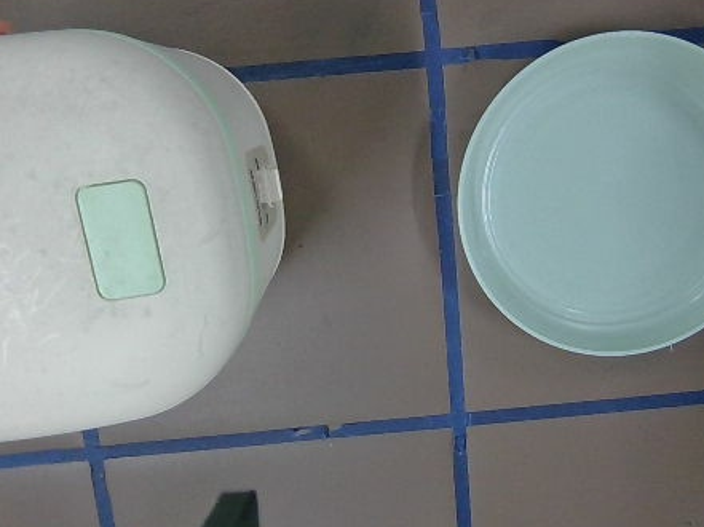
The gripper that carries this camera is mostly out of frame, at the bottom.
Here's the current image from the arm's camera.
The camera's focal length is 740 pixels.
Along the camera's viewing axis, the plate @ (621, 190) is 46 cm out.
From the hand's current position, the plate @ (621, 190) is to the right.
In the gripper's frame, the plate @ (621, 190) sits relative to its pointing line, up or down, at 6 cm up.
